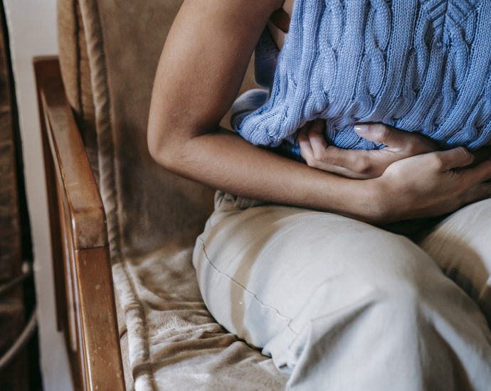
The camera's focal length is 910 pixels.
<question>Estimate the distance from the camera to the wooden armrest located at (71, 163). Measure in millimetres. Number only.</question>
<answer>1117</answer>
